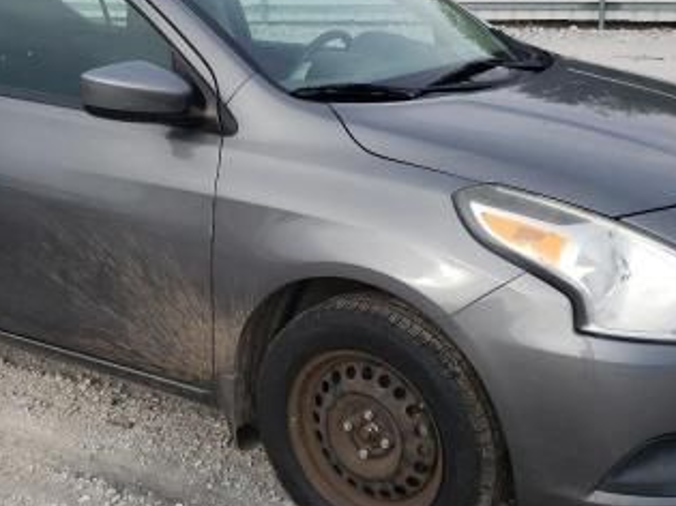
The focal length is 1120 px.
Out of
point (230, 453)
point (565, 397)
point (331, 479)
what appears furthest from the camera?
point (230, 453)

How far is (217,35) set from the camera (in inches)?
124

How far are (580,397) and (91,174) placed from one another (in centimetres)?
153

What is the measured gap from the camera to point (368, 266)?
9.00ft

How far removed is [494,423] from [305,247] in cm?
63

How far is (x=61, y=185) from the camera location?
328 cm

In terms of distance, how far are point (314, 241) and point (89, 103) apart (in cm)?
76

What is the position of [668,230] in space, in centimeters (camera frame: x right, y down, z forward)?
(74, -5, 260)

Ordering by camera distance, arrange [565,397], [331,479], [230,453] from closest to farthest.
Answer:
[565,397], [331,479], [230,453]

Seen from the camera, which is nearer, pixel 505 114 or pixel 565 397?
pixel 565 397

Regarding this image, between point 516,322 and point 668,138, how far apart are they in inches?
32.0

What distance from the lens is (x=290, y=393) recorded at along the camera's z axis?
3007 mm

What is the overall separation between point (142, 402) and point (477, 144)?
5.80ft

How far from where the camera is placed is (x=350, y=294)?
287 centimetres

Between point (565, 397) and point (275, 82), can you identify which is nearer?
point (565, 397)

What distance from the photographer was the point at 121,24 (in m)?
3.29

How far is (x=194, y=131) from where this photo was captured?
3.07m

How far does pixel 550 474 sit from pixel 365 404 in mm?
490

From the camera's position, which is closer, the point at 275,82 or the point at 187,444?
the point at 275,82

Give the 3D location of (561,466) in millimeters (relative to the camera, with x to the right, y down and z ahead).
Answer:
(511, 490, 2650)

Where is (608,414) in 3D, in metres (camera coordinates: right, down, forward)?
(0.60, 0.36, 2.56)

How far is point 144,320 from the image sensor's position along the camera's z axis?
3.25m

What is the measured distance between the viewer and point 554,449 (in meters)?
2.63
